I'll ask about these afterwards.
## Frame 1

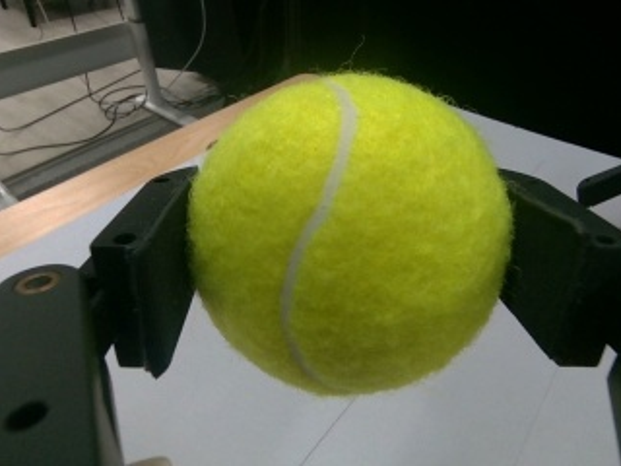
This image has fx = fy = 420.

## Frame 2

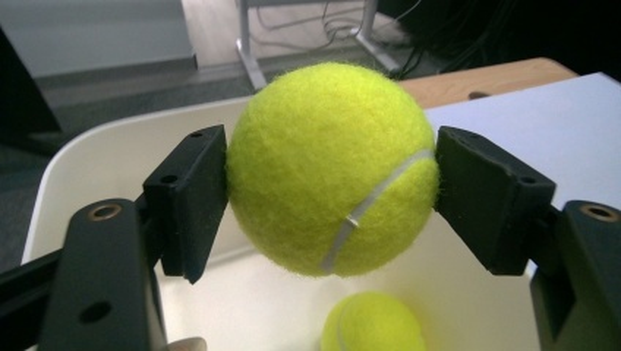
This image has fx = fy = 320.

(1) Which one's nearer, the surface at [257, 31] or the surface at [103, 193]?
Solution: the surface at [103, 193]
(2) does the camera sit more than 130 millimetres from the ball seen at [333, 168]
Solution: no
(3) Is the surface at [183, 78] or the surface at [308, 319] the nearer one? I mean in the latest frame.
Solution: the surface at [308, 319]
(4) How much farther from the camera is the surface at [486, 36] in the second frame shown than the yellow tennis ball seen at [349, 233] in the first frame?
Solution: 1367 millimetres
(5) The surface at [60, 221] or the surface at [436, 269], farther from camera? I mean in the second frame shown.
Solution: the surface at [436, 269]
